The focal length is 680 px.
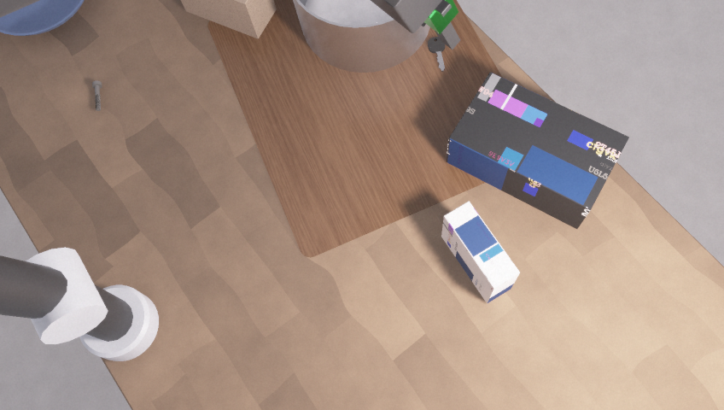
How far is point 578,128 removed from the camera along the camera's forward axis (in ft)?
2.321

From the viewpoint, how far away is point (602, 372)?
2.227 ft

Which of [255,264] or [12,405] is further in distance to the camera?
[12,405]

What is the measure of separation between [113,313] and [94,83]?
0.324 meters

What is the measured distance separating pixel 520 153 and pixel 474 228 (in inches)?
3.89

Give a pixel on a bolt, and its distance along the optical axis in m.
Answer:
(97, 88), 0.833 m

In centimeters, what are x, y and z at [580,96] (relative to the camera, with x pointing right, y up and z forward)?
(56.9, 28.2, 176.2)

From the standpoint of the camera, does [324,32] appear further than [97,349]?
Yes

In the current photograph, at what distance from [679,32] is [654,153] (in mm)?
370

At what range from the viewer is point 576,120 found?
2.332 feet

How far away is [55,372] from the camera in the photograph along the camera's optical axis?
63.21 inches

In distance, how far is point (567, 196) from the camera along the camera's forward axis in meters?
0.682

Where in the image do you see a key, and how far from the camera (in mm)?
(437, 49), 822 mm

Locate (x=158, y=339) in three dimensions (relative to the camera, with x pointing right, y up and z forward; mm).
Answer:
(-218, -144, 724)

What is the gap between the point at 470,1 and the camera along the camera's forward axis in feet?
6.210

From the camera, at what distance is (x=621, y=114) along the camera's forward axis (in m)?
1.736

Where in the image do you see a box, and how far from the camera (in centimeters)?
[534,149], 70.2 centimeters

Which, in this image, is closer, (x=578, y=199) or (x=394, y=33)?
(x=578, y=199)

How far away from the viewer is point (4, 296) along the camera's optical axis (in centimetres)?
50.8

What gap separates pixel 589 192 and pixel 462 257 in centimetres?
14.4
